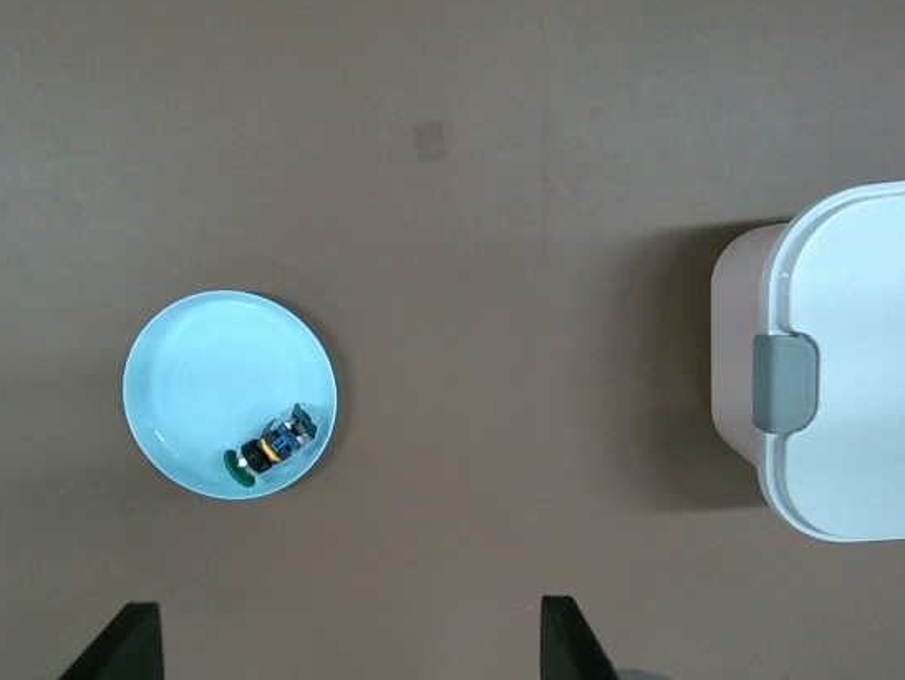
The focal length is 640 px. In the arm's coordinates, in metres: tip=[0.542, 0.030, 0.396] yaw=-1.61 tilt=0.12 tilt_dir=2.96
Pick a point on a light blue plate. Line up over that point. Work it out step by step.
Light blue plate: at (222, 360)
Spot straight below the gripper: (392, 346)
Error right in the image ≈ -0.148 m
Error up in the image ≈ -0.009 m
Image right, in the arm's axes = (cos(yaw), sin(yaw)) = (cos(-1.61), sin(-1.61)) = (-0.039, -0.999)
Image up, in the arm's axes = (-sin(yaw), cos(yaw)) = (0.999, -0.039)
Move = error right × image right + error up × image up = -0.148 × (-0.039, -0.999) + (-0.009) × (0.999, -0.039) = (-0.003, 0.148) m
Target = tip + move = (0.542, 0.030) + (-0.003, 0.148) = (0.539, 0.178) m
Length of the move = √((-0.003)² + 0.148²) = 0.148 m
Lined up before the move (within 0.02 m)? 0.148 ≥ 0.02, so no
